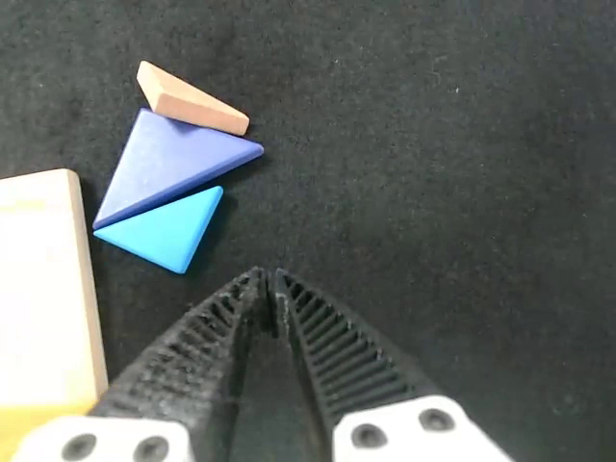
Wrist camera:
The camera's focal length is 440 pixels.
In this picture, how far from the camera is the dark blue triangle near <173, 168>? 16.3 centimetres
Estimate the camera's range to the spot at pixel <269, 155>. 17.2 centimetres
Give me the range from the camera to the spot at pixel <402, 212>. 16.8 centimetres
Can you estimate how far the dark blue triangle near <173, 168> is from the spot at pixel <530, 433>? 16.0 centimetres
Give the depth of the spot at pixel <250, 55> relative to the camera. 17.9 centimetres
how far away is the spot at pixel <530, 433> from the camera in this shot 15.5 centimetres
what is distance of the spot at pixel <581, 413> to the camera 15.6 centimetres
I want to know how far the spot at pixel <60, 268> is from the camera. 16.3 centimetres
